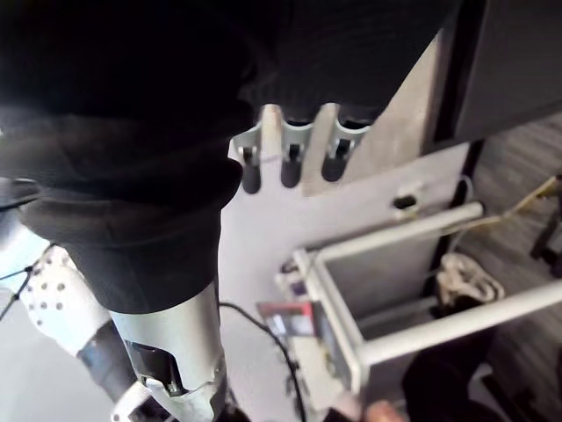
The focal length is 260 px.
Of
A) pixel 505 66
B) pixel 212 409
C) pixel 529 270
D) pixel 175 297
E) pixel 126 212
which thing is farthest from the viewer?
pixel 529 270

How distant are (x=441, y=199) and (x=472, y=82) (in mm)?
922

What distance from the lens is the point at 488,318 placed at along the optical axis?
2.384ft

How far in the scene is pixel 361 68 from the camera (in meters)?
0.072

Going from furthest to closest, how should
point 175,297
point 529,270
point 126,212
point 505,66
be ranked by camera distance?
point 529,270 → point 505,66 → point 175,297 → point 126,212

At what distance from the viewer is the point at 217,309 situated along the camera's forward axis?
0.094 m

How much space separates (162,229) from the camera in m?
0.059

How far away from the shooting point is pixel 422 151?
0.867ft

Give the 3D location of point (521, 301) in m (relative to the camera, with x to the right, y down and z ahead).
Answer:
(0.688, 0.228, 0.725)

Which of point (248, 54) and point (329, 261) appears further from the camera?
point (329, 261)

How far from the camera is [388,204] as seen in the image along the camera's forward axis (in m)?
0.974

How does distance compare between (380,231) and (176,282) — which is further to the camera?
(380,231)

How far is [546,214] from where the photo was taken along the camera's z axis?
73.7cm

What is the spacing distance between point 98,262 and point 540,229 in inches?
42.88

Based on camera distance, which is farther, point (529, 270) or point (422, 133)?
point (529, 270)

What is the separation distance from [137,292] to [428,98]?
262 millimetres

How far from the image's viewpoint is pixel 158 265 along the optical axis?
65mm

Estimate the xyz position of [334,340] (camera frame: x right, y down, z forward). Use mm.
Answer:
(180, 368, 806)

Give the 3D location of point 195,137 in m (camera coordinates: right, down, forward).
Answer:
(-0.017, -0.017, 0.054)

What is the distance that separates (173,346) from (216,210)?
5.0cm

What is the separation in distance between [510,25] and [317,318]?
899 millimetres

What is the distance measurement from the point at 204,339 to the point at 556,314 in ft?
3.925

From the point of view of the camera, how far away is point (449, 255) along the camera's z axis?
109.3 centimetres
